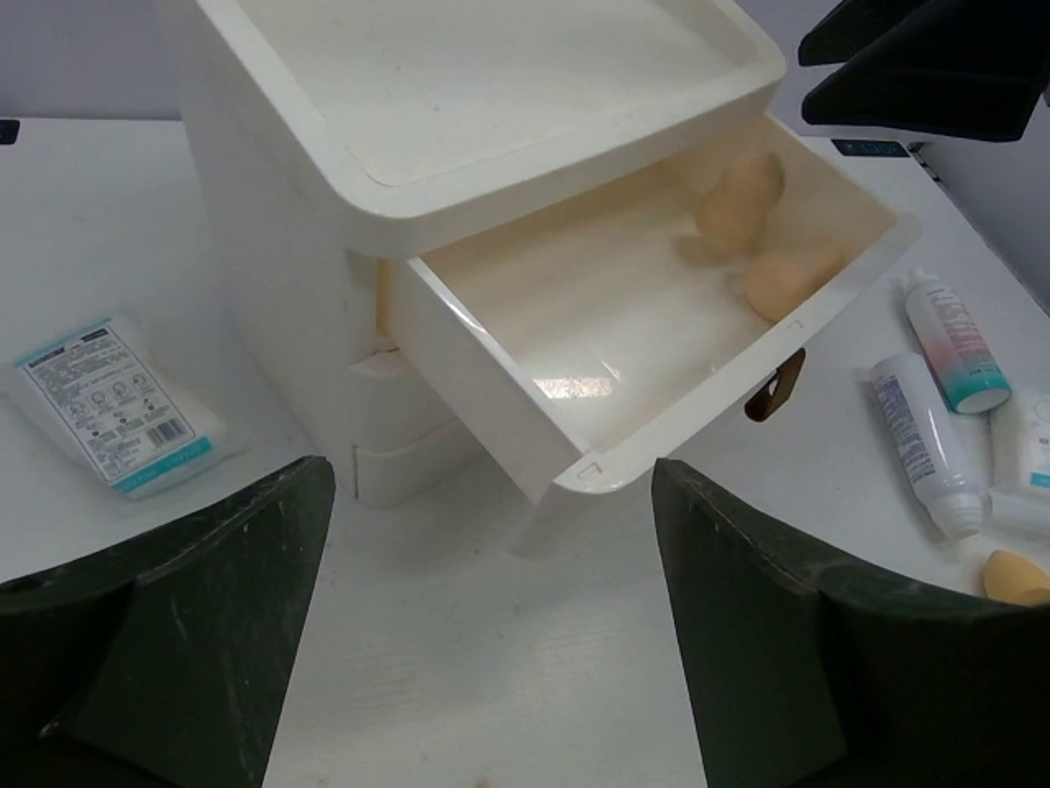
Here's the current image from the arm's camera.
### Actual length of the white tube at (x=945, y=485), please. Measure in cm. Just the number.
15.5

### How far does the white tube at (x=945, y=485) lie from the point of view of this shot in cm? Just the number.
48.4

